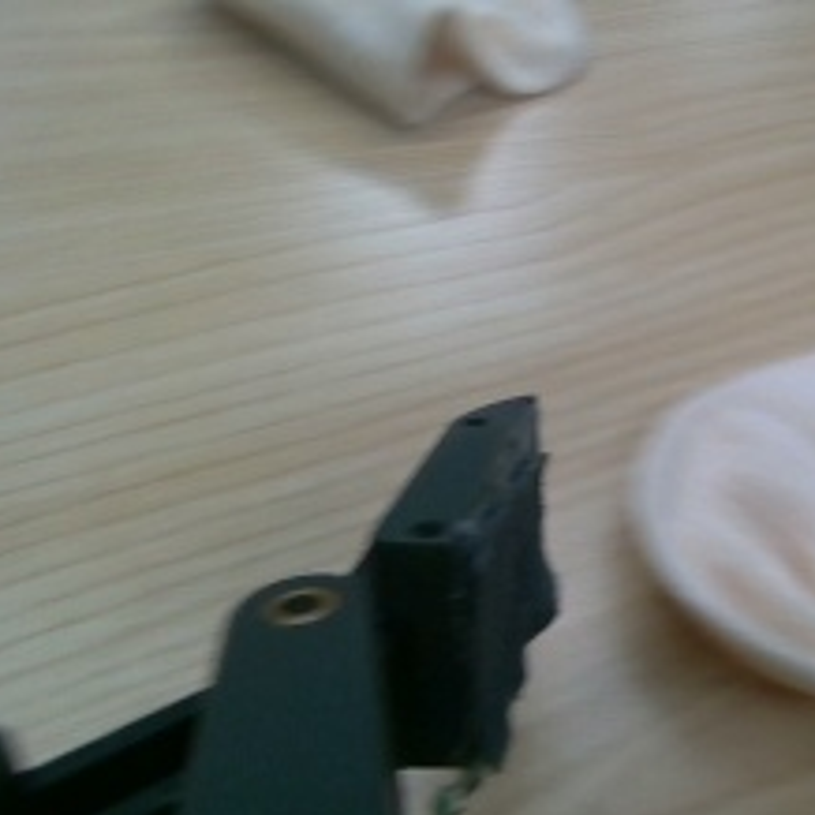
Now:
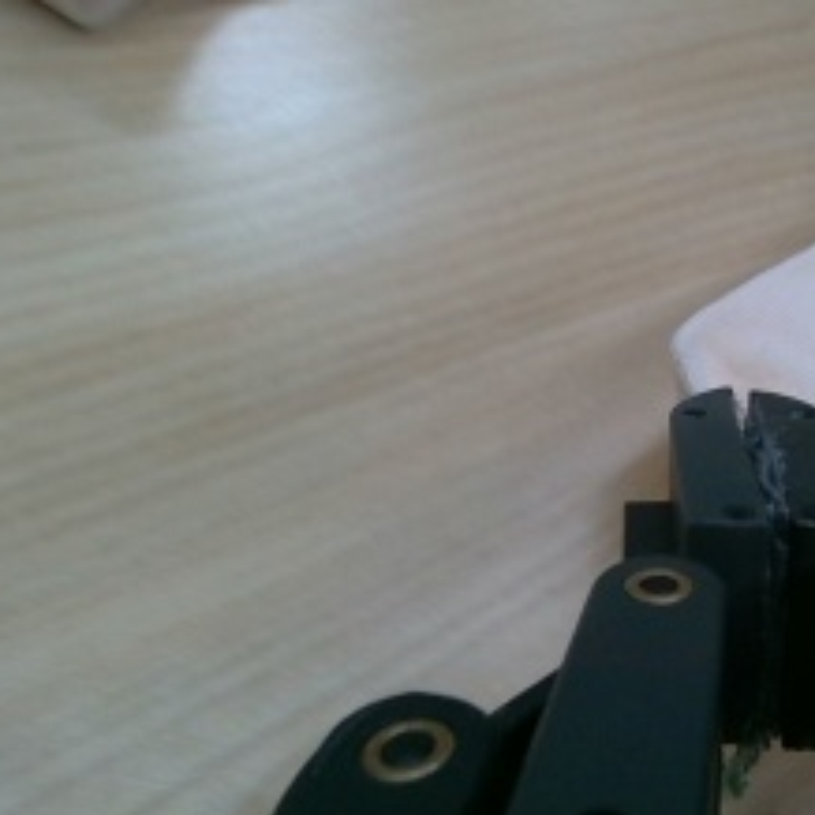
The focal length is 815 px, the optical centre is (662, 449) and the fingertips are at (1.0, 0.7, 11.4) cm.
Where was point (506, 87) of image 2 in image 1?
[752, 175]
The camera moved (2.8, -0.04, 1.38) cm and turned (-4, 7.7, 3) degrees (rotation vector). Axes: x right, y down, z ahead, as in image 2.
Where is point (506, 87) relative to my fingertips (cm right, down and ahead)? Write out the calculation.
In image 1: (752, 175)
Lens distortion: small
Corrected for the turn = (752, 175) rotated by (4, -7.7, -3) degrees = (627, 110)
Parallax in x = 627 - 506 = 121 px
Pixels from centre = 627 - 662 = -35 px
Depth = (focal length · move right - pixels from centre · move ahead) / parallax = (815 · 2.8 - (-35) · 1.38) / 121 = (2282 - (-48.3)) / 121 = 2330.3 / 121 = 19.3 cm
Right of the camera = (x - centre x) · depth / focal length = (506 - 662) · 19.3 / 815 = -3.7 cm
Down from the camera = (y - centre y) · depth / focal length = (87 - 449) · 19.3 / 815 = -8.6 cm
From the fingertips = (right, down, depth) - fingertips = (-3.7, -8.6, 19.3) - (1.0, 0.7, 11.4) = (-4.7, -9.3, 7.9) cm
Would closing now pinch that exact spot? no
